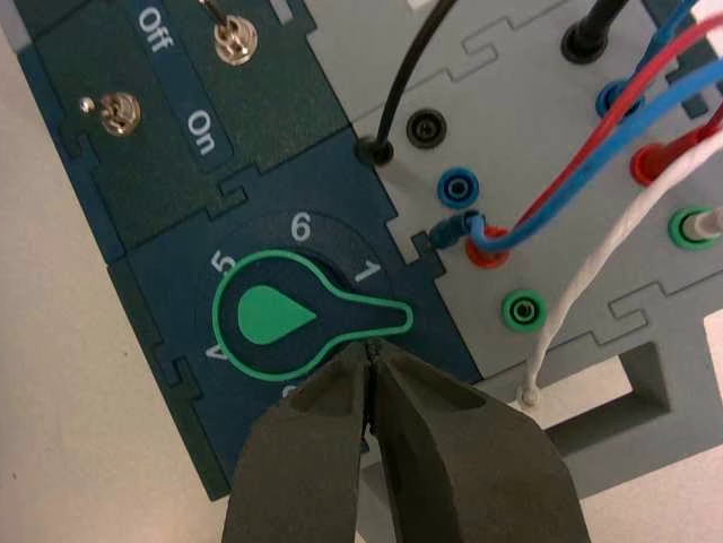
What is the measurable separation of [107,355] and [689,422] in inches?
11.13

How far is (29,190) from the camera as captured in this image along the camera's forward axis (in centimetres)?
28.9

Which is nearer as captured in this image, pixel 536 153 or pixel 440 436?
pixel 440 436

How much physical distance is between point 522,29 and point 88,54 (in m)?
0.166

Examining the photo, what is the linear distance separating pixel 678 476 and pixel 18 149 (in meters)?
0.410

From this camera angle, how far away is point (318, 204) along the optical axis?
0.562 ft

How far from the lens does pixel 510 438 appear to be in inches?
3.10

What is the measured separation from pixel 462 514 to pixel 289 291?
9.6 cm

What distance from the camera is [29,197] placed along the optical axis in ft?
0.947

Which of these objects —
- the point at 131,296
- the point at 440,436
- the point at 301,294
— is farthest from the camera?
the point at 131,296

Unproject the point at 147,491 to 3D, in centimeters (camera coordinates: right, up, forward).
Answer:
(-12.5, -12.8, 27.4)

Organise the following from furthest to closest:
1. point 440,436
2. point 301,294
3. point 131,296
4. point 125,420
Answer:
1. point 125,420
2. point 131,296
3. point 301,294
4. point 440,436

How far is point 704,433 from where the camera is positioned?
152mm

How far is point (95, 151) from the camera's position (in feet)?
0.608

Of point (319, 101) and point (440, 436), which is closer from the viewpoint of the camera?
point (440, 436)

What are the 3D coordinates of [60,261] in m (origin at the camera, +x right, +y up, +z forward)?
(-0.185, 0.006, 0.285)

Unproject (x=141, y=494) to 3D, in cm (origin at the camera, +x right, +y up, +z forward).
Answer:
(-12.9, -13.1, 27.4)

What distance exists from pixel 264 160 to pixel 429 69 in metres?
0.066

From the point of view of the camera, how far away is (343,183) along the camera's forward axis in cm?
17.0

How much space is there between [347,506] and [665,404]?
0.432 ft

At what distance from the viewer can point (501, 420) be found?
0.085m

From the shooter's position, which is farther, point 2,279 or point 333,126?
point 2,279

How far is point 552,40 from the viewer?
16.1 centimetres
